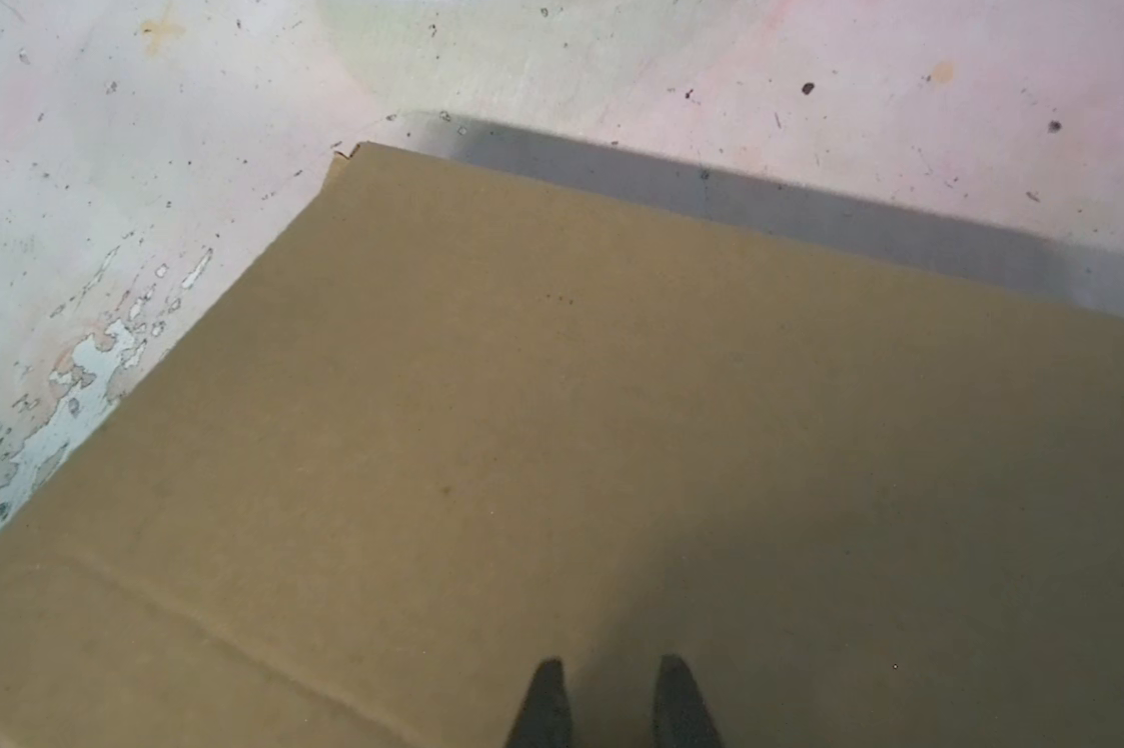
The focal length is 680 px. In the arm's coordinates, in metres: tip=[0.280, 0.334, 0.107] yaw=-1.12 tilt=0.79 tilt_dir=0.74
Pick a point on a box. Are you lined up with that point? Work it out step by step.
Box: pixel (527, 422)
Where the gripper would land, going straight down: (615, 675)
Gap right in the image ≈ -0.021 m
Gap up in the image ≈ 0.039 m
Image right, in the arm's axes = (cos(yaw), sin(yaw)) = (cos(-1.12), sin(-1.12)) = (0.436, -0.900)
Image up, in the arm's axes = (-sin(yaw), cos(yaw)) = (0.900, 0.436)
Move = gap right · image right + gap up · image up = -0.021 · (0.436, -0.900) + 0.039 · (0.900, 0.436) = (0.026, 0.036) m
Goal = tip + move = (0.280, 0.334) + (0.026, 0.036) = (0.306, 0.370) m
Distance to move = √(0.026² + 0.036²) = 0.044 m
Lined up (within 0.02 m)? 0.044 ≥ 0.02, so no
